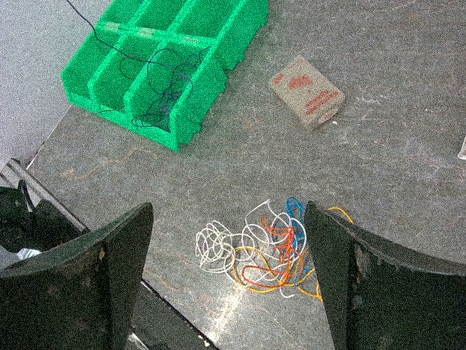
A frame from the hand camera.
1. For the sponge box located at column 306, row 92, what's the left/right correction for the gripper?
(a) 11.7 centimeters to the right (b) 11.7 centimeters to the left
a
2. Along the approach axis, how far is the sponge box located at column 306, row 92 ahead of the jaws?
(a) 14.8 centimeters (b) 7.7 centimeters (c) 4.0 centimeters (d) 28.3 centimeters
d
